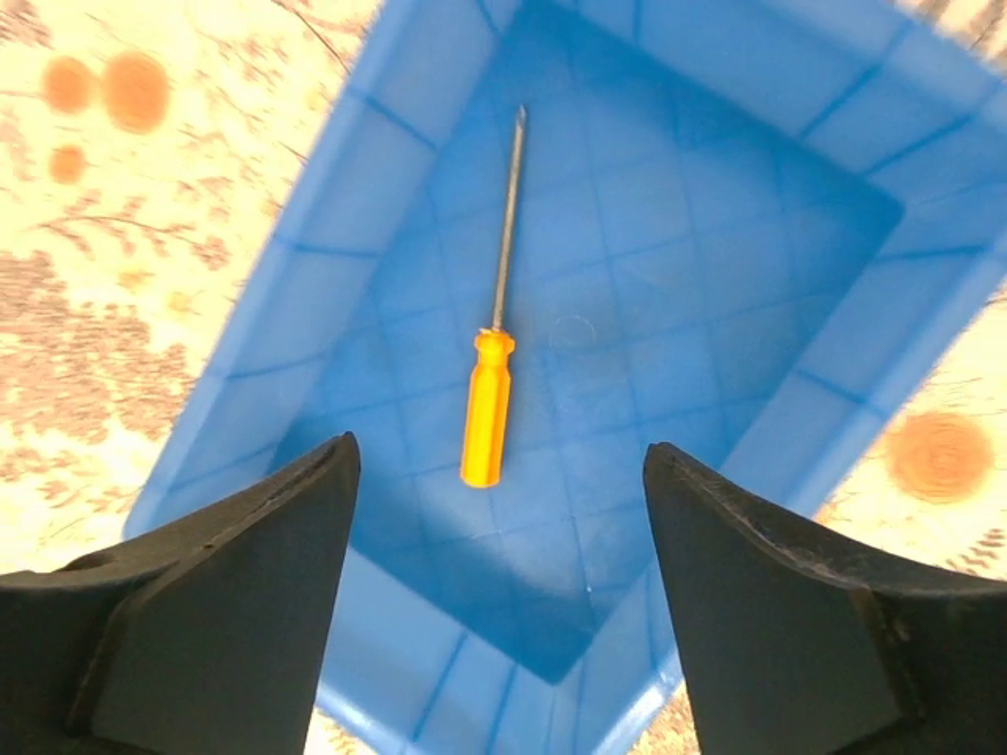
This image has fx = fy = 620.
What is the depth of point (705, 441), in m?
0.271
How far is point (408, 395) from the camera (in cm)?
29.3
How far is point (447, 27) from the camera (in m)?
0.219
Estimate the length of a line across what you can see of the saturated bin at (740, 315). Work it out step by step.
Physical size: about 20.0 cm
Edges: (325, 122), (813, 513)
Apparent size = sqrt((813 - 325)^2 + (513 - 122)^2) = 625 px
